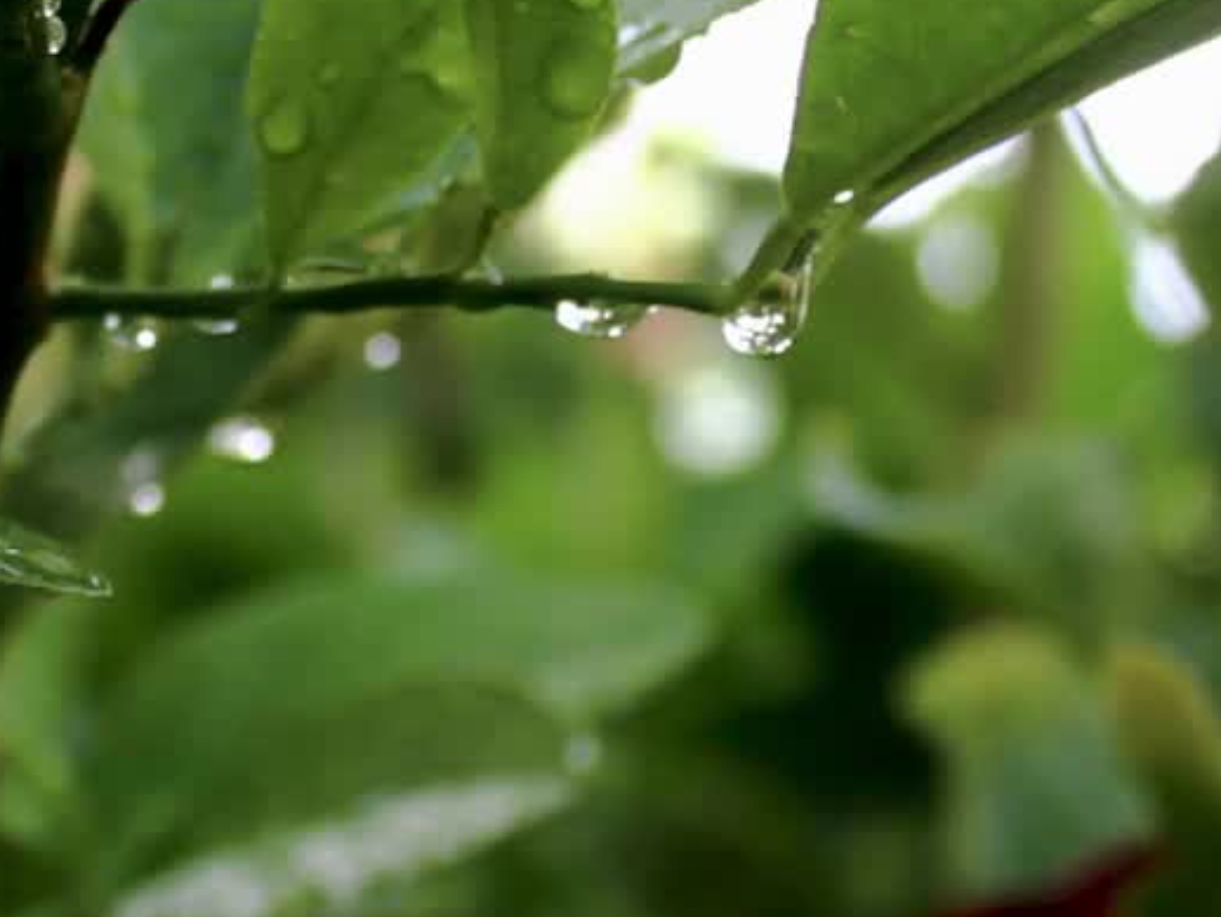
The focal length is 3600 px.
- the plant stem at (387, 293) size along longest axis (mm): 36
